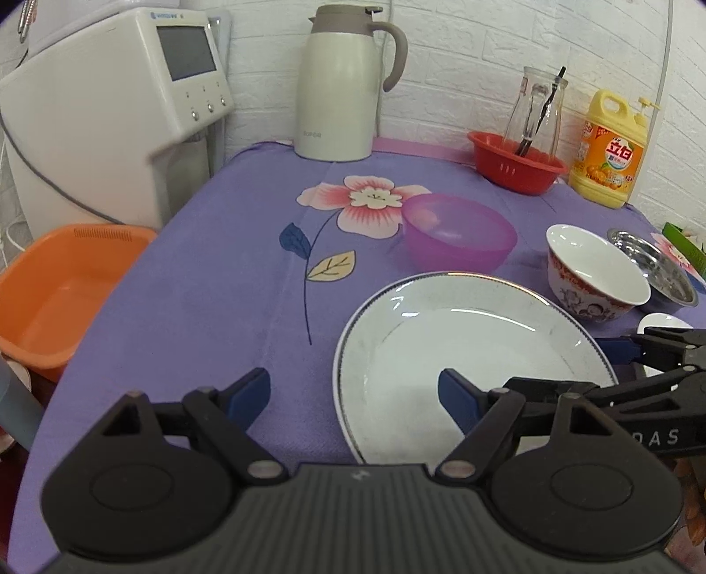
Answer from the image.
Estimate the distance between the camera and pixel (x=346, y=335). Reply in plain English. The scene depth at pixel (x=346, y=335) is 172 millimetres.
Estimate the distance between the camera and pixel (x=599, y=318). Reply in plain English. The scene depth at pixel (x=599, y=318) is 216 millimetres.
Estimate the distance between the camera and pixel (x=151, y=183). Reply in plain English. The scene depth at pixel (x=151, y=183) is 391 millimetres.
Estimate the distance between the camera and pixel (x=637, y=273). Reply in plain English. The scene depth at pixel (x=637, y=273) is 228 millimetres.
